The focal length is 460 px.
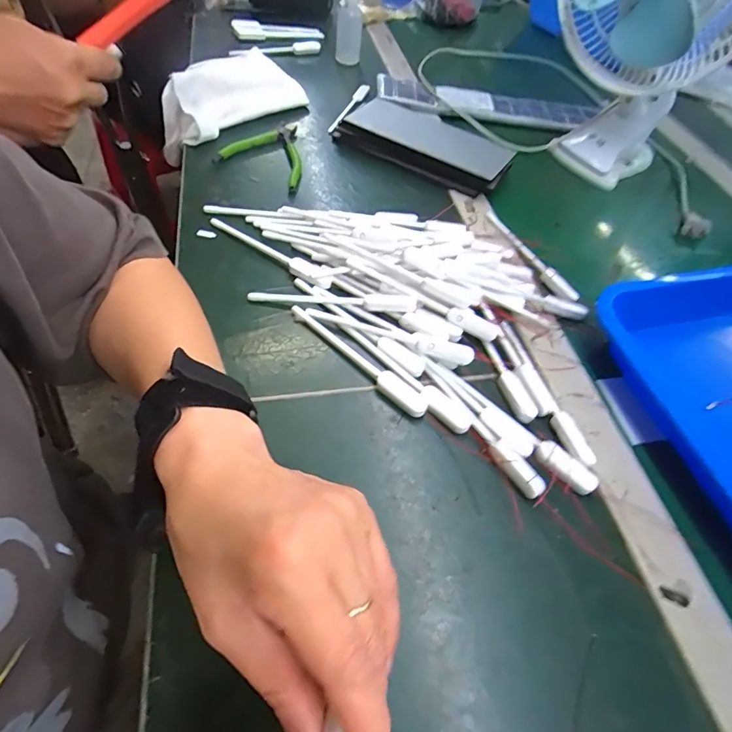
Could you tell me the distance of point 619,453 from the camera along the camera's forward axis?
35.1 centimetres

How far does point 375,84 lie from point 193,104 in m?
0.263

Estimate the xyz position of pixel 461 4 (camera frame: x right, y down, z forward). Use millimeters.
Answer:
(172, -654, 835)

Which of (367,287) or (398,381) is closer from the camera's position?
(398,381)

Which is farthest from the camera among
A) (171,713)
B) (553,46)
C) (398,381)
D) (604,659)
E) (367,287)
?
(553,46)

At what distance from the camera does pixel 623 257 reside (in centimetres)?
58.3

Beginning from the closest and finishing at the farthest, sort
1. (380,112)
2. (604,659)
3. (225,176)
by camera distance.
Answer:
1. (604,659)
2. (225,176)
3. (380,112)

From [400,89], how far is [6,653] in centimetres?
70.1

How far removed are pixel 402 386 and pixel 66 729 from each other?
0.990 ft

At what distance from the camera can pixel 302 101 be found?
1.998 ft

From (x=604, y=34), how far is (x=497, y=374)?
0.441m

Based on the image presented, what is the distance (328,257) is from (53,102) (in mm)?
242

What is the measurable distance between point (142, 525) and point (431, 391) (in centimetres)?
21.5

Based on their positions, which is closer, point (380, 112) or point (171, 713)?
point (171, 713)

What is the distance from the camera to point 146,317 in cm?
30.1

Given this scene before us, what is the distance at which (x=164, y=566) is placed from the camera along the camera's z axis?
264mm

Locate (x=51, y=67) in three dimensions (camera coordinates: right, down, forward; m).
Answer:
(-0.238, -0.225, 0.349)

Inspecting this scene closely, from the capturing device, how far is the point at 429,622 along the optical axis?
0.932 ft

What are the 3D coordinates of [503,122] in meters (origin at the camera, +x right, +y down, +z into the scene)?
(0.189, -0.335, 0.635)

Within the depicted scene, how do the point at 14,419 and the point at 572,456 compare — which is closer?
the point at 14,419

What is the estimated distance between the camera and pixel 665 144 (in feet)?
2.168

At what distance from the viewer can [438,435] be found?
1.129 ft

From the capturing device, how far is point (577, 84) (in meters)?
0.750
